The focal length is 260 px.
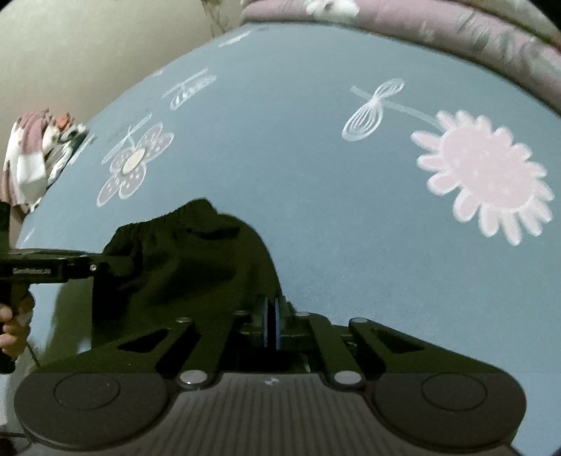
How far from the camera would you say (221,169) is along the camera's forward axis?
10.30 inches

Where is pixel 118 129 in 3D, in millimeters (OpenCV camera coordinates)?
(-388, -269, 499)

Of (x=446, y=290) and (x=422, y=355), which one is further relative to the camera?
(x=446, y=290)

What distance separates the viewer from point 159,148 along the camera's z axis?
34.5 centimetres

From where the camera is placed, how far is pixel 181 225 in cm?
20.8

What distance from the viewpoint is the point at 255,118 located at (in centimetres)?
29.5

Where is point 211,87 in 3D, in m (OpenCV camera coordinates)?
(-0.125, -0.285, 0.408)

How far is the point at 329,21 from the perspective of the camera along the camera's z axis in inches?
17.43

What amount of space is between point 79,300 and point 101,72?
1.447 metres

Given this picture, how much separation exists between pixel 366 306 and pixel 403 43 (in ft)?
1.492

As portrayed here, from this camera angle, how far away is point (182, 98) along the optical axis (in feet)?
1.415

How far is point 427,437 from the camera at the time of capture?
34 mm

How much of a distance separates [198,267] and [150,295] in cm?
4.7

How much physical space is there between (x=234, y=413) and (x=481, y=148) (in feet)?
0.868

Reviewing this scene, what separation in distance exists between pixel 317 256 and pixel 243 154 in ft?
0.481

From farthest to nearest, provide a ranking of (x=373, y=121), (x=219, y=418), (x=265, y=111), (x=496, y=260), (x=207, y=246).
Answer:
(x=265, y=111) > (x=373, y=121) > (x=207, y=246) > (x=496, y=260) > (x=219, y=418)

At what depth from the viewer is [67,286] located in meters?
0.268

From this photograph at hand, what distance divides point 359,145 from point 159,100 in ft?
1.642

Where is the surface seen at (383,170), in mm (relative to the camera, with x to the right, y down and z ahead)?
(86, -59, 197)

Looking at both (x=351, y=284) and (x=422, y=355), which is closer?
(x=422, y=355)

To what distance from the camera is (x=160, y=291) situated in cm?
17.8

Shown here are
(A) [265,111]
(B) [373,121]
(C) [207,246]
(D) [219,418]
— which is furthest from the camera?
(A) [265,111]
